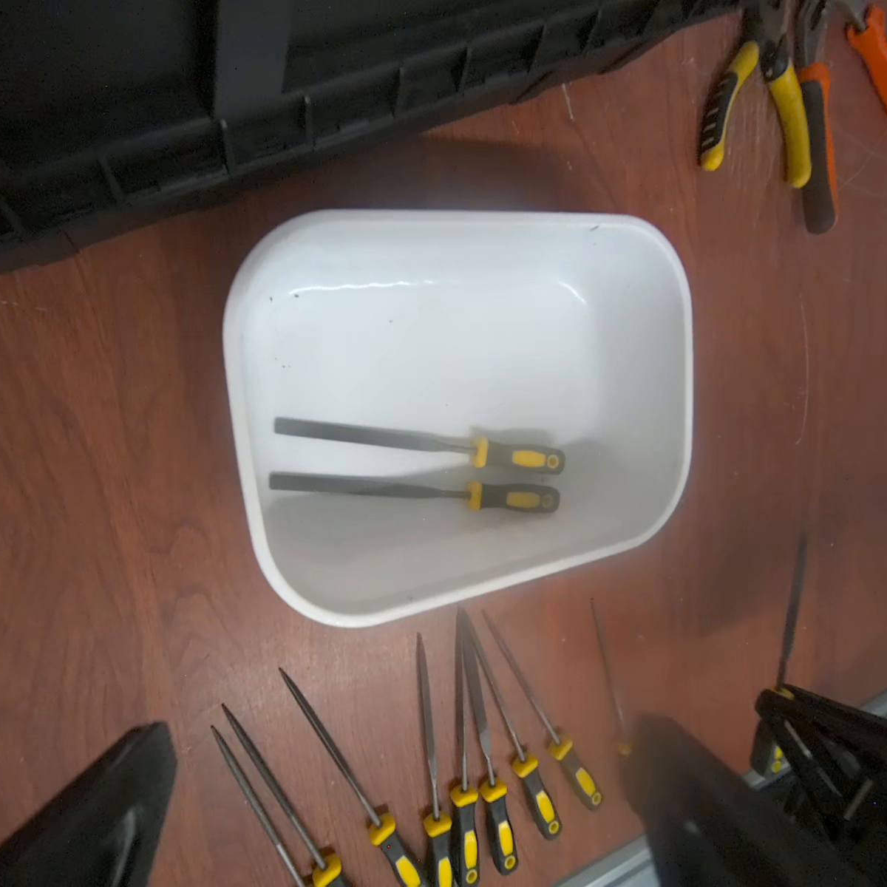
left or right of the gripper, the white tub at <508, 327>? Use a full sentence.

Horizontally, the white tub at <508, 327> is offset from the gripper to the right.

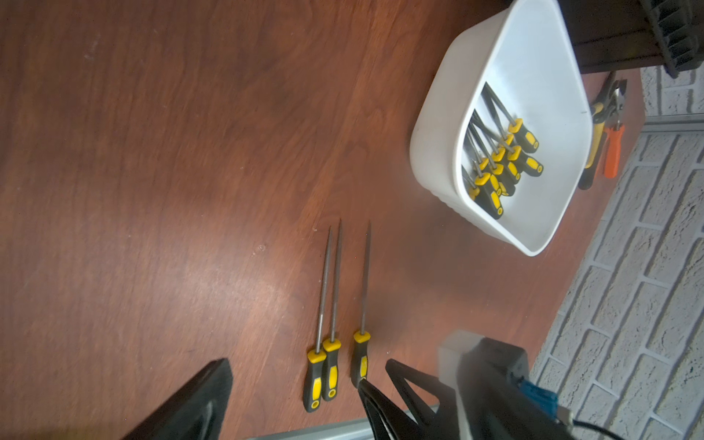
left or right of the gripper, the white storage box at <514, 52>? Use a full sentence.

Horizontally, the white storage box at <514, 52> is offset from the gripper to the right.

